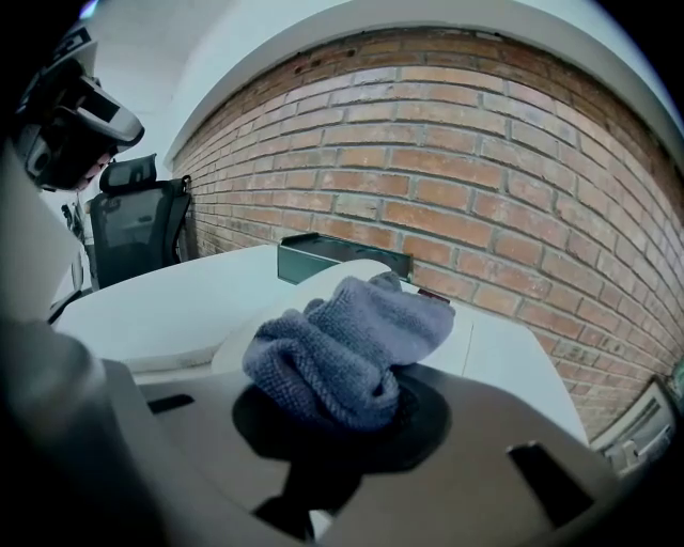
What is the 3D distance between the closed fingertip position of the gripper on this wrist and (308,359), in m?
0.045

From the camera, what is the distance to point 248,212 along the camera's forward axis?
0.564m

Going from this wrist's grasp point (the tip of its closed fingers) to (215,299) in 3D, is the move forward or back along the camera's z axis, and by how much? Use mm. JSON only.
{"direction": "forward", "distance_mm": 117}

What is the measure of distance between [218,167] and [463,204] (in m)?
1.042

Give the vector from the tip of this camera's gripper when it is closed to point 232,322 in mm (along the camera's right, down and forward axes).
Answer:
(-147, 13, 83)

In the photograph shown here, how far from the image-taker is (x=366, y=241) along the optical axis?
378 millimetres

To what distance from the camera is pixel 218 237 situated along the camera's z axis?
755mm

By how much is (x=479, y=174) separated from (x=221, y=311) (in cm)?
50.6

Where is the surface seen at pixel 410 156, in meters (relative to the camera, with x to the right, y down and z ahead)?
(0.136, -0.243, 0.278)

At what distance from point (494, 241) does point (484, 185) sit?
11.2 cm

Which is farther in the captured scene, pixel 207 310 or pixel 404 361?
pixel 207 310

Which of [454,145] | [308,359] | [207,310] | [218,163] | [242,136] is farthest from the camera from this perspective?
[218,163]

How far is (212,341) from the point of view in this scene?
0.151 meters

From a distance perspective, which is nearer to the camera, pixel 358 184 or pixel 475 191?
pixel 475 191

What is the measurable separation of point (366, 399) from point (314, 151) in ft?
1.650

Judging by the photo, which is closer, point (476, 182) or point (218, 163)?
point (476, 182)

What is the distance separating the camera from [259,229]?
55.6 centimetres

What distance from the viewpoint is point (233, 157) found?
540 mm

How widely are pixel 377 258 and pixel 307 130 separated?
415 mm

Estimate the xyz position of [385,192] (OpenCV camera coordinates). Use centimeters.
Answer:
(8.8, -17.6, 32.5)

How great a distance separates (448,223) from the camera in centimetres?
28.4

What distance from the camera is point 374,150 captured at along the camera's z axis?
30.6cm

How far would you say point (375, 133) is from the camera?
0.292 m

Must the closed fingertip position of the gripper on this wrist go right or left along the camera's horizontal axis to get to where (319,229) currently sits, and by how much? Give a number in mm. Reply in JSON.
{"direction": "left", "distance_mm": 65}

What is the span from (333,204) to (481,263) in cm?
36.2

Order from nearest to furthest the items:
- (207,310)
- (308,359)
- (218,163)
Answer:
(308,359)
(207,310)
(218,163)

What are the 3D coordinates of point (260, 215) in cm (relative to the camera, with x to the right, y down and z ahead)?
(-31.2, -21.4, 53.4)
